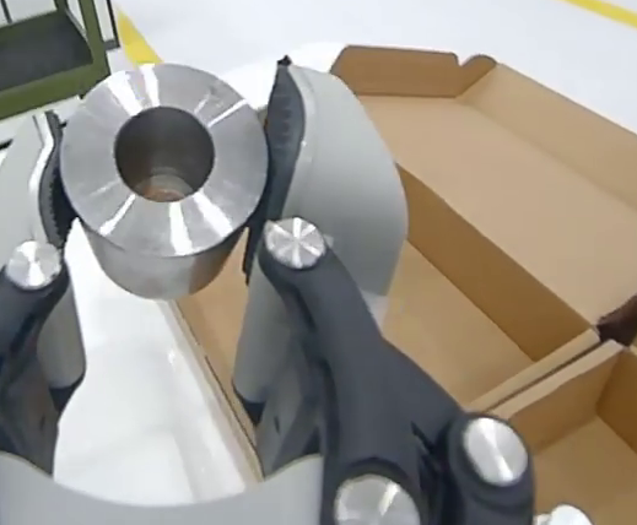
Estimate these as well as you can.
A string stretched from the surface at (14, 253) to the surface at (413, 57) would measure 58.6 cm.
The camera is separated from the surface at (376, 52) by 58.3 cm.
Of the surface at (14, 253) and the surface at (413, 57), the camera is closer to the surface at (14, 253).
